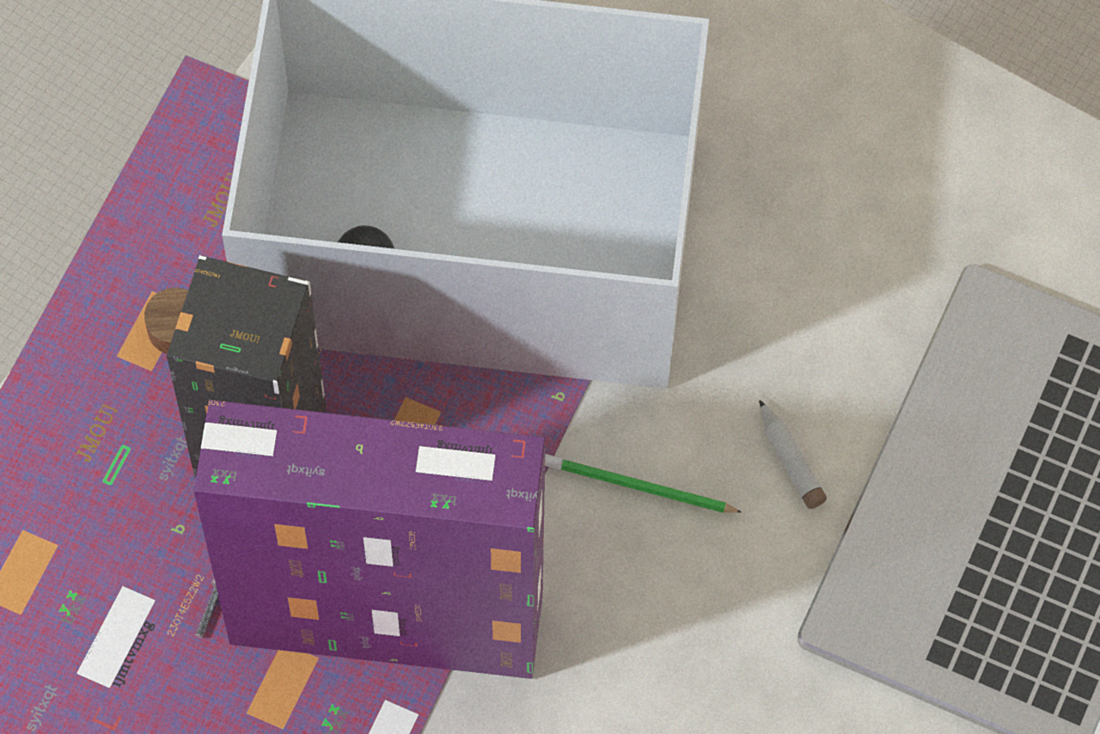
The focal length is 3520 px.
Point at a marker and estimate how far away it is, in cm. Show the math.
Location: (792, 458)
Opposite edges: (760, 401), (819, 505)
Apparent size = sqrt((819 - 760)^2 + (505 - 401)^2) = 120 px
True size: about 8.7 cm
Distance = focal length * true size / apparent size = 3520 * 8.7 / 120 = 255.2 cm
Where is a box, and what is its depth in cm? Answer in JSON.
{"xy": [243, 345], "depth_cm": 223.1}
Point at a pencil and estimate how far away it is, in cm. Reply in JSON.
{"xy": [638, 485], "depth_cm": 241.3}
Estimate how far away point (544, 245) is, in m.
2.490
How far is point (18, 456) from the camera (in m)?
2.426
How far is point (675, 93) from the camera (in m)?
2.467
